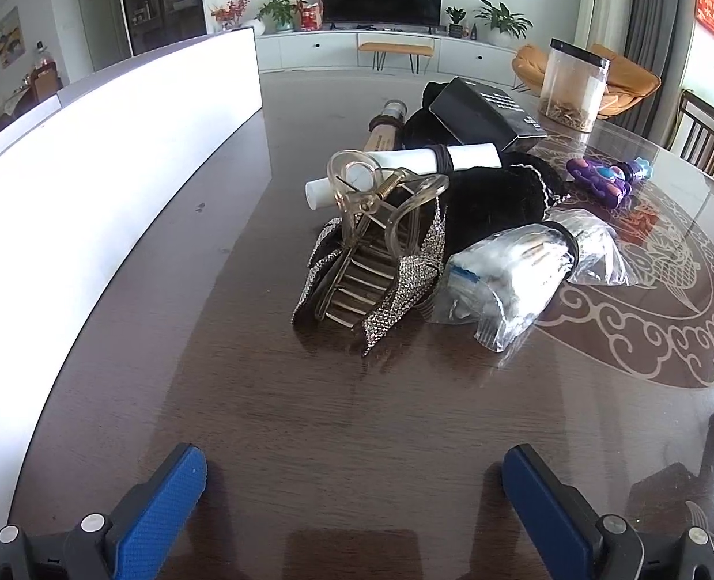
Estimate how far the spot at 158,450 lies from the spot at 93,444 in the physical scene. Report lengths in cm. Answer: 3.5 cm
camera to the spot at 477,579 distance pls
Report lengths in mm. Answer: 79 mm
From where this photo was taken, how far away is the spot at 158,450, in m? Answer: 0.108 m
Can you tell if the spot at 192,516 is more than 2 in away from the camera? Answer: Yes
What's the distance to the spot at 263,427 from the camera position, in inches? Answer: 4.6 in
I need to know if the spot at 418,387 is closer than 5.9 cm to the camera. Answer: No
